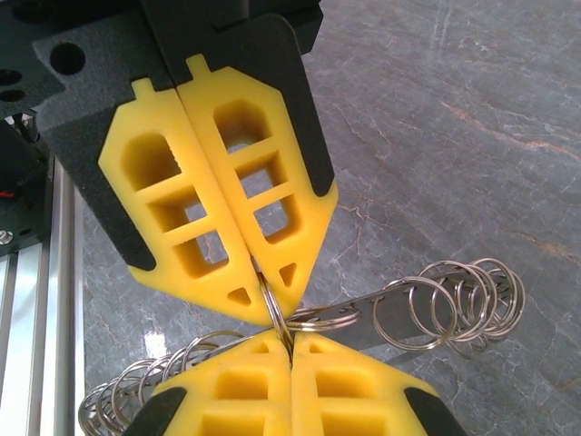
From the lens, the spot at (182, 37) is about 6.7cm away.
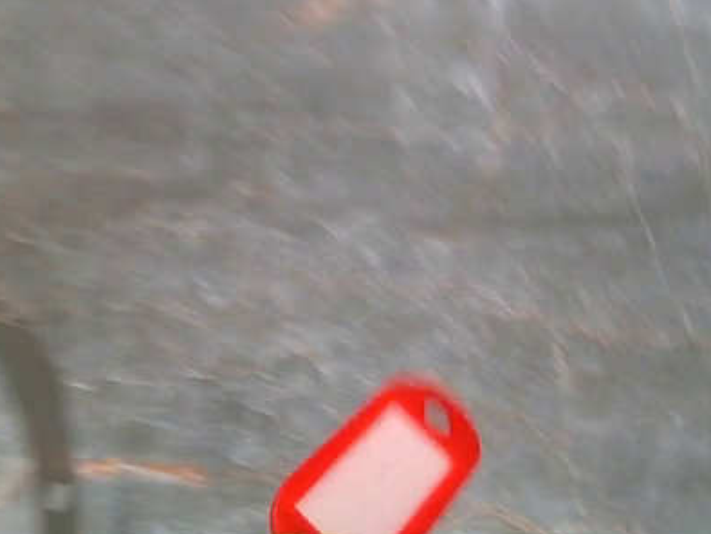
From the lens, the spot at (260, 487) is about 21.3cm away.
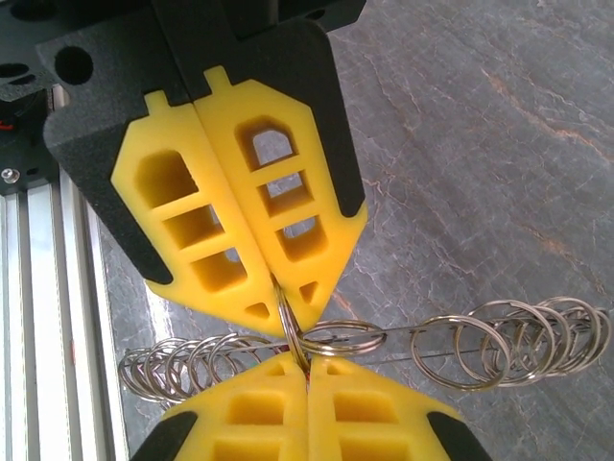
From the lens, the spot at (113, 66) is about 6.6cm away.
